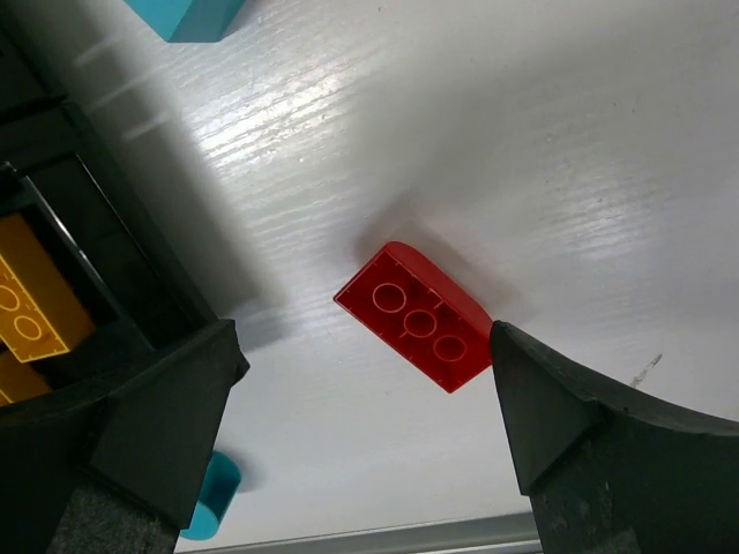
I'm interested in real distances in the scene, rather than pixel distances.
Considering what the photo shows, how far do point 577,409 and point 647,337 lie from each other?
12.7 centimetres

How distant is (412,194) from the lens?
0.572 feet

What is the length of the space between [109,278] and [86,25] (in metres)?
0.09

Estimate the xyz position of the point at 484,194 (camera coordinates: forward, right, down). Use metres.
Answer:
(0.170, 0.039, -0.030)

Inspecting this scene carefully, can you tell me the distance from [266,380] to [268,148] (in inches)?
4.64

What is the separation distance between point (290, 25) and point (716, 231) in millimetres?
168

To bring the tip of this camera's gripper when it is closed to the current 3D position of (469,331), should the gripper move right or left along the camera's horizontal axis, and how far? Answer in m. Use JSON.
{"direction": "right", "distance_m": 0.040}

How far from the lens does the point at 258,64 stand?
161mm

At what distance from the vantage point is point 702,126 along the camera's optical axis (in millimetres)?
148

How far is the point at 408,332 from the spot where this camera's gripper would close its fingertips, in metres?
0.03

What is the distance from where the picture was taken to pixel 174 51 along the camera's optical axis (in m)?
0.16

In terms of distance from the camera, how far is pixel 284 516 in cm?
28.2

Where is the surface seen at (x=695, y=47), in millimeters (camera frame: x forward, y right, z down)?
(139, 98, -70)

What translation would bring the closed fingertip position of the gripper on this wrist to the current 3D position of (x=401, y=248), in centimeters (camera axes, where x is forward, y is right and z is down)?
(2.1, 1.4, -2.8)

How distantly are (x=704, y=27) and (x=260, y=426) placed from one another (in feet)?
0.83

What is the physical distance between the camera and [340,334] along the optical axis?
210 millimetres

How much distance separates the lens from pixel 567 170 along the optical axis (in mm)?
161

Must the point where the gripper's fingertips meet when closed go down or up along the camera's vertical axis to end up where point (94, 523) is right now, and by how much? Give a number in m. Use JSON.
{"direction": "down", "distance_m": 0.024}

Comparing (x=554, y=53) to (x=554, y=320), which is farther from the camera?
(x=554, y=320)

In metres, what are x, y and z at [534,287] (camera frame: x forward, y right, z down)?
(0.184, 0.063, 0.006)

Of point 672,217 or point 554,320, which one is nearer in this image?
point 672,217

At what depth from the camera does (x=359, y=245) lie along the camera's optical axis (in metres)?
0.19

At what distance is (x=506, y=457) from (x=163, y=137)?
217 millimetres

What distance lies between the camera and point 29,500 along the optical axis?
63 mm
